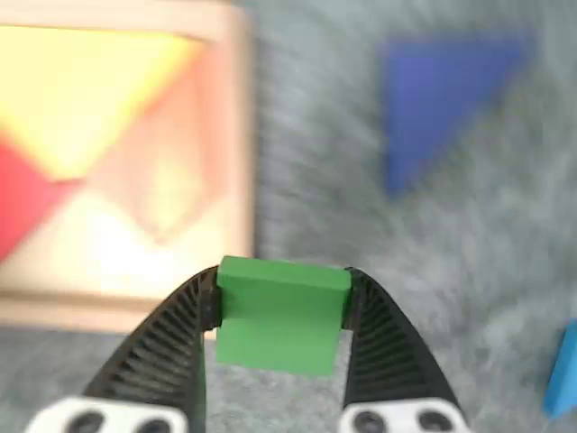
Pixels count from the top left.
How far does the camera sit from the spot at column 117, row 282? Report lengths in centimetres. Answer in JSON.
=> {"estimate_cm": 16.7}
In this picture, how far from the camera is the spot at column 251, row 53? Report lengths in centimetres. Answer in JSON.
=> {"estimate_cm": 13.8}
How far from the camera would you say the spot at column 434, row 225 is? Report lengths in centimetres. Answer in JSON.
=> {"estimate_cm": 15.8}
Not the pixel distance, the real one: how far is the spot at column 52, row 55 from the spot at column 251, row 53? Report lengths in centimetres. Answer in JSON.
=> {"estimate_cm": 6.7}
Find the depth of the spot at column 116, row 106. Report lengths in centimetres. Answer in JSON.
=> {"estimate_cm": 14.2}
Work out which of the spot at column 245, row 261 and the spot at column 435, row 374 is closer to the camera. Answer in JSON.
=> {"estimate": "spot at column 435, row 374"}
Depth to the spot at column 52, row 55, please. Report lengths in centimetres. Answer in JSON.
=> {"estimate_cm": 13.7}
